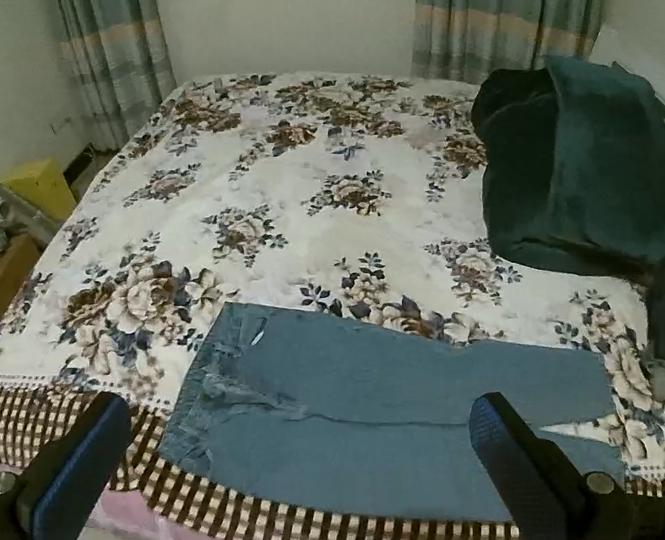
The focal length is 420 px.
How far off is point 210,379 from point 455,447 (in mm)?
530

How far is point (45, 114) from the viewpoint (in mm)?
2024

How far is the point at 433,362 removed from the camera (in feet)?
2.92

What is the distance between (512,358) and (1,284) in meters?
2.01

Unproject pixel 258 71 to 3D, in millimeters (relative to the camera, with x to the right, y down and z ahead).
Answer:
(-413, -1157, 2203)

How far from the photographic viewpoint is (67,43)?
1.93m

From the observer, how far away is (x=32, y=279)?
106.8 cm

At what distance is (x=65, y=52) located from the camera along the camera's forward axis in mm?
1969

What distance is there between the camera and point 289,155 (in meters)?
1.43

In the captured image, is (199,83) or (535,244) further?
(199,83)

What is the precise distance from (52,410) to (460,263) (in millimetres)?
1090

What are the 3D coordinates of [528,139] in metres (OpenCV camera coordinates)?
(0.601, -0.392, 1.124)

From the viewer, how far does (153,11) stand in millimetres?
1887

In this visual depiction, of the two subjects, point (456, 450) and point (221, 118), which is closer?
point (456, 450)

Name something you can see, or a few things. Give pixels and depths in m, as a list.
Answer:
- pants (382, 409): 0.811 m
- bed (268, 193): 1.282 m

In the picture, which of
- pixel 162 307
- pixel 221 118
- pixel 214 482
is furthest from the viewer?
pixel 221 118

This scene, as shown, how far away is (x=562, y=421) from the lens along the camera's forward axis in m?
0.80

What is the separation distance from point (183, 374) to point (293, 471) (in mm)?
321
